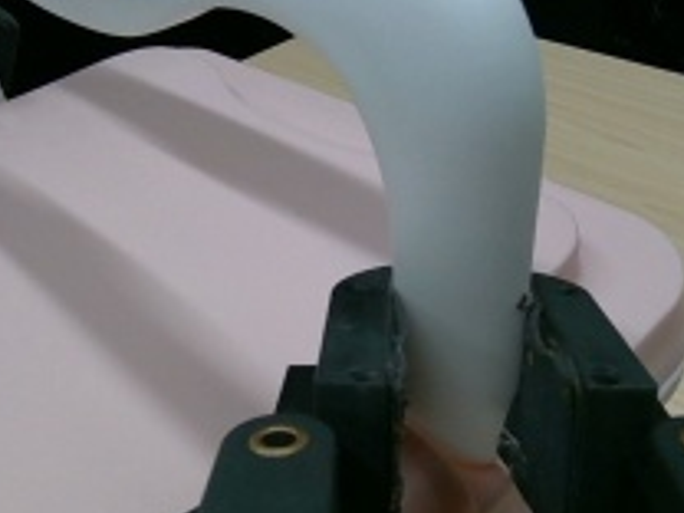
<question>How much farther from the camera is pixel (373,238) than pixel (521,126)?</question>
<answer>7.6 cm</answer>
<question>How far into the scene is pixel (672,162), counting from the camera?</question>
<answer>43.1 cm</answer>
<question>From the camera's point of view, is pixel (392,1) more than 10 cm away?</question>
<answer>no</answer>
<question>Work out how far pixel (356,419) is from the camera's viewpoint.</question>
<answer>7.4 cm</answer>
<question>Let me know whether pixel (639,494) is farther from the camera than 10 cm.</question>
<answer>no</answer>
<question>the depth at pixel (274,57)?</question>
<answer>62.9 cm</answer>
<question>Give an estimate of the distance between pixel (274,57) and pixel (521,126).</question>
<answer>57.2 cm</answer>
